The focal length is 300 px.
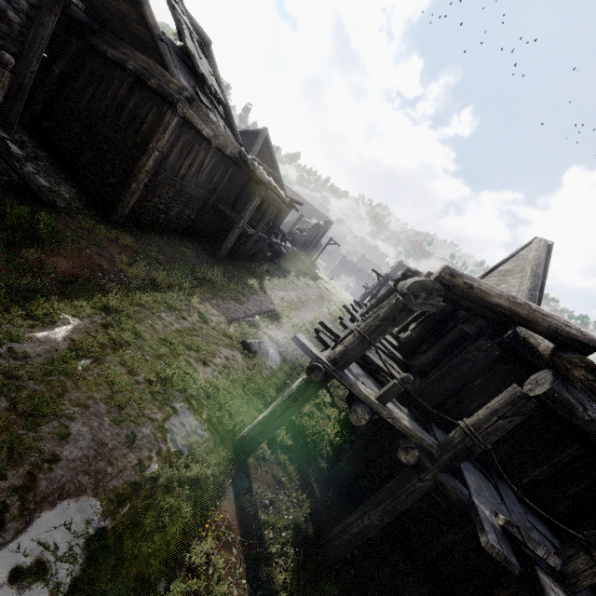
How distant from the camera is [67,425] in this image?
4.25 m

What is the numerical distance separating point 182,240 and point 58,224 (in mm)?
6002

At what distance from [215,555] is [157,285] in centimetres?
756

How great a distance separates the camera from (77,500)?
357 cm

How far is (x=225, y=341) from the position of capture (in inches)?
364

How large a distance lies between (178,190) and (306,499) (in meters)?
12.6

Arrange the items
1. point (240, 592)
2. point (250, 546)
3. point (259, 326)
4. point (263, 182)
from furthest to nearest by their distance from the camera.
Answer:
point (263, 182), point (259, 326), point (250, 546), point (240, 592)

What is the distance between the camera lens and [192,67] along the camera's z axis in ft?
40.0

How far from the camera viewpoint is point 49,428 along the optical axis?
4062mm

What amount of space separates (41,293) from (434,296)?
297 inches

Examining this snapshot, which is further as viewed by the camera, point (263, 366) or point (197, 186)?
point (197, 186)

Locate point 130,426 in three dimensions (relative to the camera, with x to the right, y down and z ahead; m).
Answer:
(-2.71, 2.08, 4.84)

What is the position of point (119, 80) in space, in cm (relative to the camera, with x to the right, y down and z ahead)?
(-652, -795, 1089)

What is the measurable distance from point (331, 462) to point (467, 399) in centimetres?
385

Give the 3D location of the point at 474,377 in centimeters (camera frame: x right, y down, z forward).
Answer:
(399, 180, 674)

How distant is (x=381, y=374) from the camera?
7.32 m

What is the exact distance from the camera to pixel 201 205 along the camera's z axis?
50.9ft

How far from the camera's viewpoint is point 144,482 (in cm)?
428

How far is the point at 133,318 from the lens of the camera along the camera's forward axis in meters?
7.20

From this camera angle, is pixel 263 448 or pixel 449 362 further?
pixel 449 362

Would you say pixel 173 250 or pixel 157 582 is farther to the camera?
pixel 173 250

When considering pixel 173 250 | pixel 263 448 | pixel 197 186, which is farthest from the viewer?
pixel 197 186

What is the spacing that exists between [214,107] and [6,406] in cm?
1379
